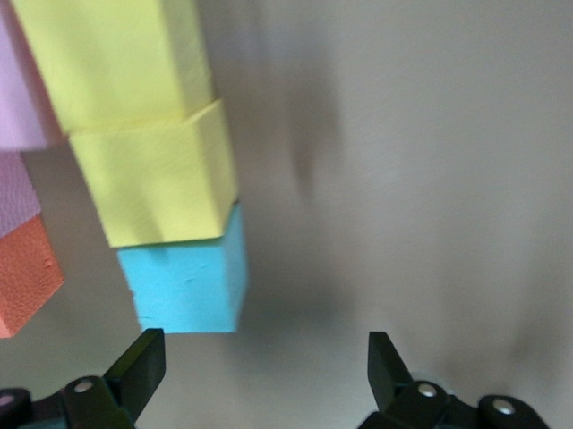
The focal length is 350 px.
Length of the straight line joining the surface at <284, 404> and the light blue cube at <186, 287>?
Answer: 19.9cm.
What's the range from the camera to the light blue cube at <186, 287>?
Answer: 19.0cm.
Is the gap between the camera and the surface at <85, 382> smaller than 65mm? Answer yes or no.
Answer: No.
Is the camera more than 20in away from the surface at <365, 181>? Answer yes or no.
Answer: No.
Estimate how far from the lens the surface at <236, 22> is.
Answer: 18.6cm.
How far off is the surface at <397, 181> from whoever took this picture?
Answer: 22.5cm.
